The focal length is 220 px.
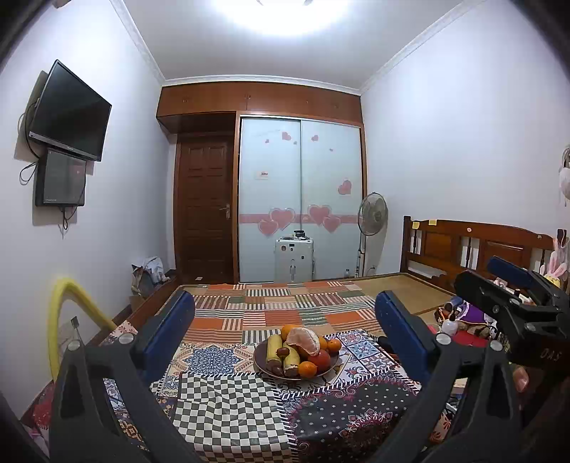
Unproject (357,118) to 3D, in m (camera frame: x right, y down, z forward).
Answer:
(0.926, -1.434, 2.451)

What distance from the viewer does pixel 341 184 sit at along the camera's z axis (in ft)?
8.136

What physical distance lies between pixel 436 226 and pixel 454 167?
0.466 metres

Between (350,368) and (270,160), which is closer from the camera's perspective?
(350,368)

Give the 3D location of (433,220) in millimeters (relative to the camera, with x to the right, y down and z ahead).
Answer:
(1145, -71, 1416)

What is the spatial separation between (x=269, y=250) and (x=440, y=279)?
1734 millimetres

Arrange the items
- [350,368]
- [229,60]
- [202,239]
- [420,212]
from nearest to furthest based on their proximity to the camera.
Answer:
1. [350,368]
2. [420,212]
3. [229,60]
4. [202,239]

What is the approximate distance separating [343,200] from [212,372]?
7.745 ft

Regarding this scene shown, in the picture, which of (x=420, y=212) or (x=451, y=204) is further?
(x=420, y=212)

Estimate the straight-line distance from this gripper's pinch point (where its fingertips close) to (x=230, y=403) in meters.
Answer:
0.346

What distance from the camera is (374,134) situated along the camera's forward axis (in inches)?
87.94

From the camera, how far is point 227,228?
290.0 centimetres

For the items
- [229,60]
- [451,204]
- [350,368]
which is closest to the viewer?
[350,368]

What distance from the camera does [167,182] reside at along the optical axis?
2.702 meters

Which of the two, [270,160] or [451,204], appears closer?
[451,204]

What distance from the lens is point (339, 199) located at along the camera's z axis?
8.161 ft

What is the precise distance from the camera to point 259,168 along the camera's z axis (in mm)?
2336

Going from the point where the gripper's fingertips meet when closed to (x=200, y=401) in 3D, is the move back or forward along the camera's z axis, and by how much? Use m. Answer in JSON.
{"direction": "forward", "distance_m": 0.160}

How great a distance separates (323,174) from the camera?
244.1 cm

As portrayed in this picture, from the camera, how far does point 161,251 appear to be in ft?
8.244

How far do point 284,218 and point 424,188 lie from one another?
1484mm

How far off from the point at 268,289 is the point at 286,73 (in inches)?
93.21

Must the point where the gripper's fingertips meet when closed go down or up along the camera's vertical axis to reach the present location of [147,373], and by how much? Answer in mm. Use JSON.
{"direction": "down", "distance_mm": 19}

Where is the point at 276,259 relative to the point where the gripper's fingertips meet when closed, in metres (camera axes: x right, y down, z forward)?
(-0.085, 0.246, 1.963)

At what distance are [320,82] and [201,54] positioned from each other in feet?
4.884

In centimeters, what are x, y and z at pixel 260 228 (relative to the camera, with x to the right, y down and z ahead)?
(-27.6, -1.9, 238.4)

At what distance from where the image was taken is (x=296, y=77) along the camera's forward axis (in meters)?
2.194
